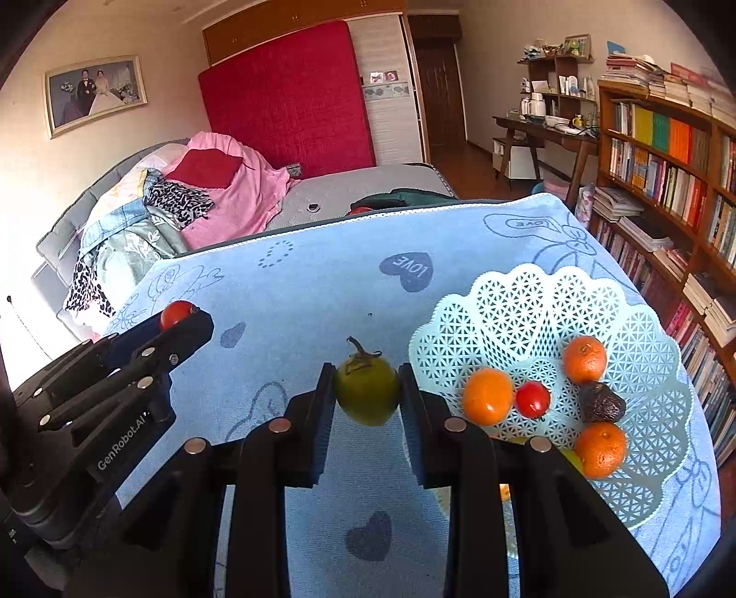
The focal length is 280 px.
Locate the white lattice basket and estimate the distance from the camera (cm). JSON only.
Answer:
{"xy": [529, 304], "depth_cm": 21.1}

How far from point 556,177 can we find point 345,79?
7.087 feet

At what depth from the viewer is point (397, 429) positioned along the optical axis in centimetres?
19.2

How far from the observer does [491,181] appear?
2559 mm

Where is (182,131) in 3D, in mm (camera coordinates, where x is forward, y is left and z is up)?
(2020, 1825, 1713)

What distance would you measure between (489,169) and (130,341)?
3602 mm

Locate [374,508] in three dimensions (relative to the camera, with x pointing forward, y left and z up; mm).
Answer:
(150, -6, -136)

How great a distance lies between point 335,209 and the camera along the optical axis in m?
1.432

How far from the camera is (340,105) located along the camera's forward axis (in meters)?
2.335

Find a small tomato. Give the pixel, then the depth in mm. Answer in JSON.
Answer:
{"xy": [532, 399], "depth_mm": 158}

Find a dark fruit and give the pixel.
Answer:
[600, 403]

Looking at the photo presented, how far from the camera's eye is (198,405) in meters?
0.228

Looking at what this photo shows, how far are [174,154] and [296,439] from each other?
2286 millimetres

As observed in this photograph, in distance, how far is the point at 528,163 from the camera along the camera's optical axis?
212.0 centimetres

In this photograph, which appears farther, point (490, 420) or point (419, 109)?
point (419, 109)

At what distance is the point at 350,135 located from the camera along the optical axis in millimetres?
2539

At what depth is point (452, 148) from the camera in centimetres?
396.4

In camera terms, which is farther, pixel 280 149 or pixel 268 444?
pixel 280 149

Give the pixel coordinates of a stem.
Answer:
(360, 352)

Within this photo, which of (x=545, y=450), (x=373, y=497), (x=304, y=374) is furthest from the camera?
(x=304, y=374)

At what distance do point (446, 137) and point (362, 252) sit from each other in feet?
17.058
